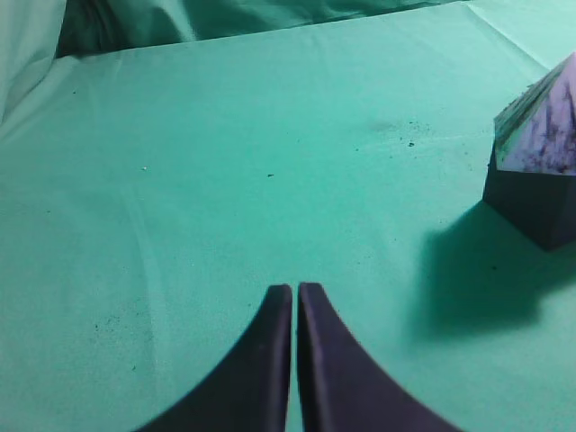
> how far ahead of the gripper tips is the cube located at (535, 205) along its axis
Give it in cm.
15.9 cm
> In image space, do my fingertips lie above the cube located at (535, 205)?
no
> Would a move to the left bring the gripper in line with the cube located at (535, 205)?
no
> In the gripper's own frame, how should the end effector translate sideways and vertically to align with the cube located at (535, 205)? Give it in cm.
right: 15.1 cm / down: 3.0 cm
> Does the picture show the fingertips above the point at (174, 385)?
yes
